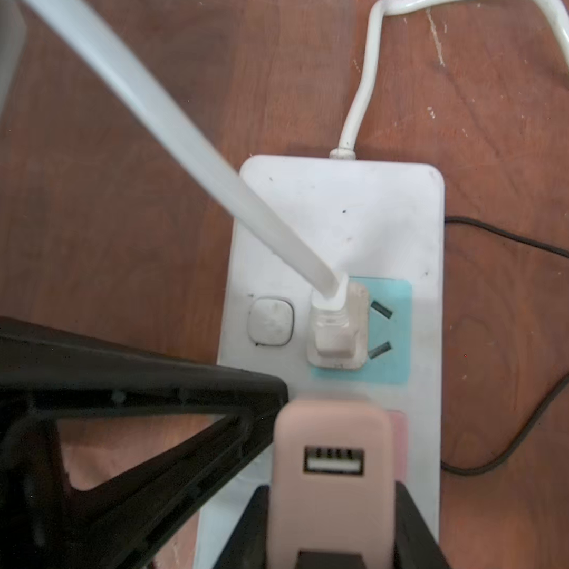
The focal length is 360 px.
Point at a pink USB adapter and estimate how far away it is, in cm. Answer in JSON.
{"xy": [332, 459], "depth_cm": 7.1}
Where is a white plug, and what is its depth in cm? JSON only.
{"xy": [335, 327], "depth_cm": 10.3}
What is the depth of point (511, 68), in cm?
17.5
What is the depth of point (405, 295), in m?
0.123
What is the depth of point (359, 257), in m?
0.126
